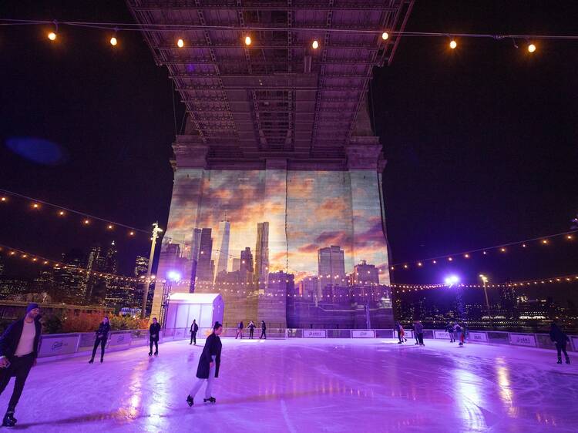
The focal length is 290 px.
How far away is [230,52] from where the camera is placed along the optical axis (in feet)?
74.9

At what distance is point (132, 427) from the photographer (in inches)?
167

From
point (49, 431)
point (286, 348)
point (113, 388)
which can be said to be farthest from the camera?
point (286, 348)

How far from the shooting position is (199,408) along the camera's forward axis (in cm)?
511

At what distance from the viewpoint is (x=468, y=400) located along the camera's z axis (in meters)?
5.87

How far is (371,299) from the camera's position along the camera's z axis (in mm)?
28219

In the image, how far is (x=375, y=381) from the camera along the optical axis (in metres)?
7.68

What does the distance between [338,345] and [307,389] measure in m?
13.2

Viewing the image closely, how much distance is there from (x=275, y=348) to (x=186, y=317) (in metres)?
12.0

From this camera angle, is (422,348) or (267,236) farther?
(267,236)

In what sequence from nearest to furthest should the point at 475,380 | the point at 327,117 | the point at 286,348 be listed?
the point at 475,380, the point at 286,348, the point at 327,117

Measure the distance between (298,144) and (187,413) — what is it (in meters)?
29.7

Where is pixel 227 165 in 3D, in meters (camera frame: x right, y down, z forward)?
(-6.96, -5.82, 33.31)

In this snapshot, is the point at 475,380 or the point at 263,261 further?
the point at 263,261

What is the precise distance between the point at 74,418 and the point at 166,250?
26.3m

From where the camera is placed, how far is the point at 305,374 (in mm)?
8609

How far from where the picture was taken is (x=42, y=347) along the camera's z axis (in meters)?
9.86

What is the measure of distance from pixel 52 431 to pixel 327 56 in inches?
994

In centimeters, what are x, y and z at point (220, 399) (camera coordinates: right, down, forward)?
(-134, 360, 577)

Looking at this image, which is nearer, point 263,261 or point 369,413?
point 369,413

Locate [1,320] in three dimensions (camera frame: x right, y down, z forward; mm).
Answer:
(-13005, 4731, 13281)

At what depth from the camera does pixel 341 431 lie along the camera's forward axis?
422cm

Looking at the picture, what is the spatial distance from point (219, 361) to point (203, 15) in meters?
22.0
